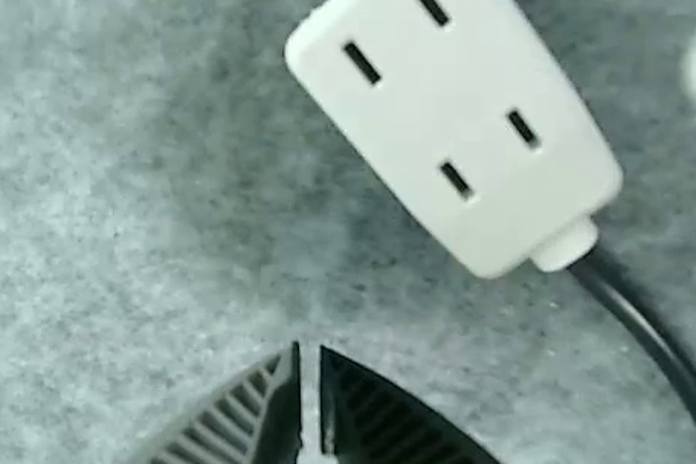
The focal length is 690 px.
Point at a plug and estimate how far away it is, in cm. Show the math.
Position in the image: (422, 58)
Opposite edges: (386, 183), (546, 48)
Size in the image = sqrt((546 - 386)^2 + (183 - 48)^2) = 209 px
Real size: about 3.0 cm
Depth = focal length * real size / size in the image = 690 * 3.0 / 209 = 9.9 cm
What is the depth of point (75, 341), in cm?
14.2
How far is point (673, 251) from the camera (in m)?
0.123
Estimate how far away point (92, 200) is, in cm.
13.3
